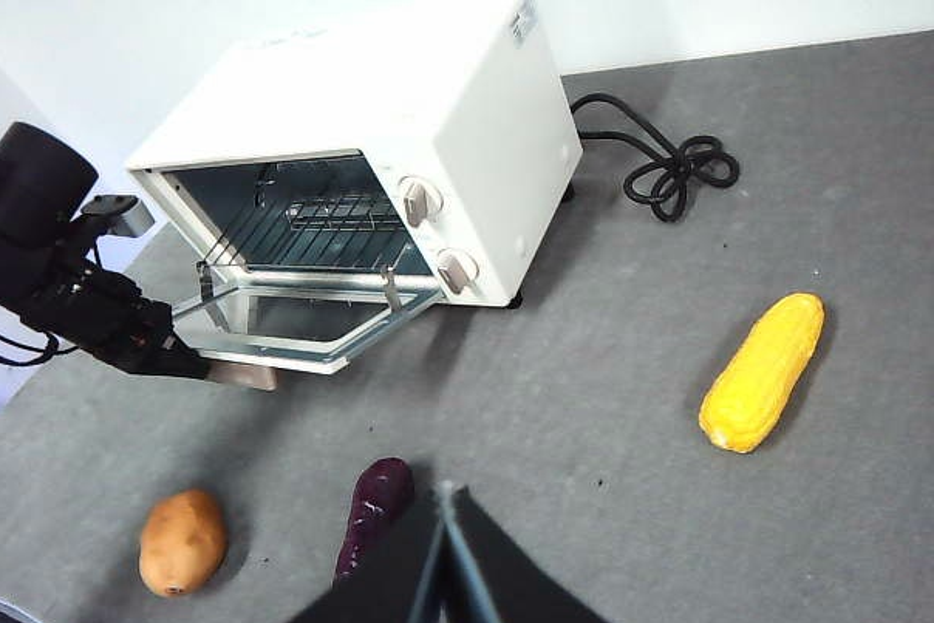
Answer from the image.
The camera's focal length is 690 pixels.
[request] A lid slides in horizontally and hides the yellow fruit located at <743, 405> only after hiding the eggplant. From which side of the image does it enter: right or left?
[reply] left
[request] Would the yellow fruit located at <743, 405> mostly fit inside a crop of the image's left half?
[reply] no
